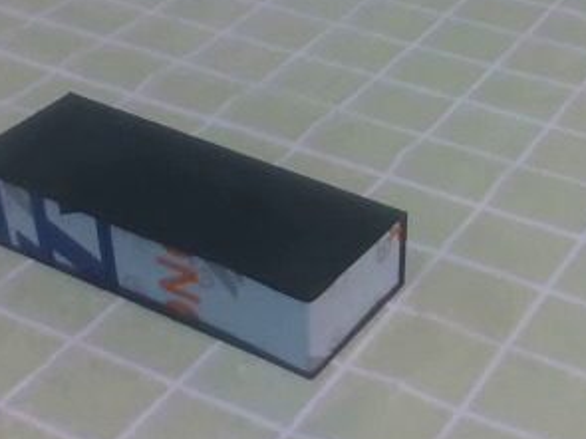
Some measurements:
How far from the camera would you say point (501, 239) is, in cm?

52.2 cm

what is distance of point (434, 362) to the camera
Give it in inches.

18.1 in

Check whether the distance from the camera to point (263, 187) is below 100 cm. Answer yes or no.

yes

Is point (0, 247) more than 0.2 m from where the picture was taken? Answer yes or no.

yes

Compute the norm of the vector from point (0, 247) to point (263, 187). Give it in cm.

12.6 cm

